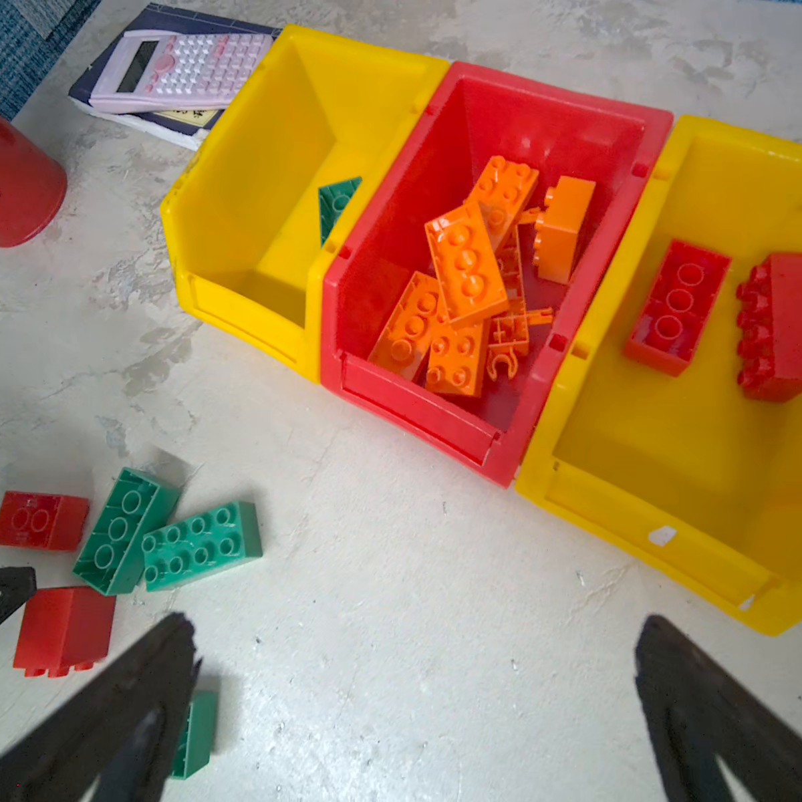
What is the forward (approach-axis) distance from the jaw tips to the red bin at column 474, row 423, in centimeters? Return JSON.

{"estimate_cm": 13.0}

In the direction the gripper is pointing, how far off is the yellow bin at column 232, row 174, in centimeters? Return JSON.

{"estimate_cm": 25.5}

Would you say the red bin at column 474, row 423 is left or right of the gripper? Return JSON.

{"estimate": "right"}

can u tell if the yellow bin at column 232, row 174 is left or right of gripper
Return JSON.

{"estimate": "left"}

